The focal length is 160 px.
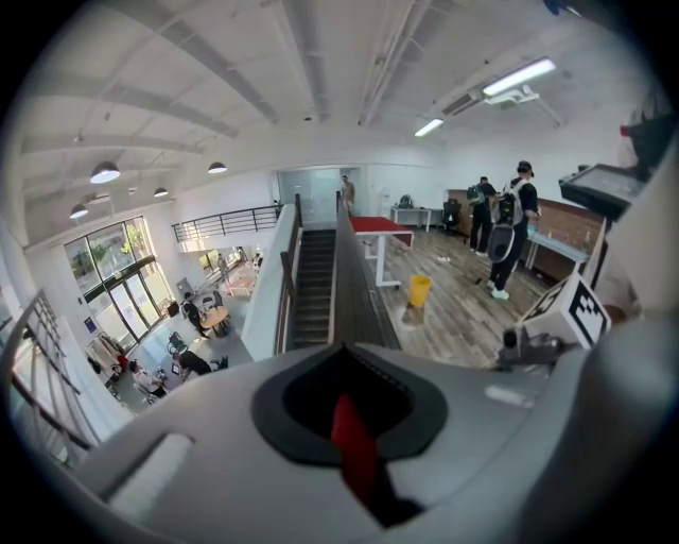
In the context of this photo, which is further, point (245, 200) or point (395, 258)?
point (245, 200)

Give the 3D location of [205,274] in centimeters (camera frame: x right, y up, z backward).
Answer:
(-634.7, -32.7, -620.1)

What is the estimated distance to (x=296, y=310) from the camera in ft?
11.262

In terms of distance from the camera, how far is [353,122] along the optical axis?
365.1 cm

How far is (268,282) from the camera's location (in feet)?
8.487

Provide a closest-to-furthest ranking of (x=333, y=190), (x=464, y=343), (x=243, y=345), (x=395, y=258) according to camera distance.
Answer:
(x=464, y=343)
(x=395, y=258)
(x=243, y=345)
(x=333, y=190)

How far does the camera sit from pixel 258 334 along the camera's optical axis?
2.089m

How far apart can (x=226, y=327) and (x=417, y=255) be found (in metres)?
5.281

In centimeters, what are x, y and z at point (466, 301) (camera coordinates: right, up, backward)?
(131.8, -35.1, -140.0)

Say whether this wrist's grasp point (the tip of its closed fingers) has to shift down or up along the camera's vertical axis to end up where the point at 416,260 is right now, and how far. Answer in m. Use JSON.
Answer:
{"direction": "up", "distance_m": 0.163}

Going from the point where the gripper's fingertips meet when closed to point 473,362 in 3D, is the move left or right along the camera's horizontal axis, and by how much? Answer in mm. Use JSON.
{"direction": "right", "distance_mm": 899}

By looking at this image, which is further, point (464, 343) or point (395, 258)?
point (395, 258)

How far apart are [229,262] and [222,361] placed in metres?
6.759

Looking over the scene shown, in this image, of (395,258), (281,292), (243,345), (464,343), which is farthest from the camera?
(243,345)

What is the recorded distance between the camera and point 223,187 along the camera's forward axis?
405.1cm

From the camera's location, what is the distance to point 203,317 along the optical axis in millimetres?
3580

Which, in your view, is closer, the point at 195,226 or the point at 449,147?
the point at 449,147

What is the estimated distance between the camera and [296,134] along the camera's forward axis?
371.0 cm

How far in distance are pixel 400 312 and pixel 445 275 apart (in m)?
1.044

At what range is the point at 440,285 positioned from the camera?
1.717 meters

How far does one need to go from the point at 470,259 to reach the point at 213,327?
20.642 feet

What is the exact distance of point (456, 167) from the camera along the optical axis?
346.2cm

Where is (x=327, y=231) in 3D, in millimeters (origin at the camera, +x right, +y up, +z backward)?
(-385, 1090, -4659)

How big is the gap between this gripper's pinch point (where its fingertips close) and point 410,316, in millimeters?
1410

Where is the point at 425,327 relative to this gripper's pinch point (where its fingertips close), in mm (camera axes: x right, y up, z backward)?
(695, -440, -1064)

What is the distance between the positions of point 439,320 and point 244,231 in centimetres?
537.8

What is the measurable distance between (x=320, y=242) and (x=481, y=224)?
153.40 inches
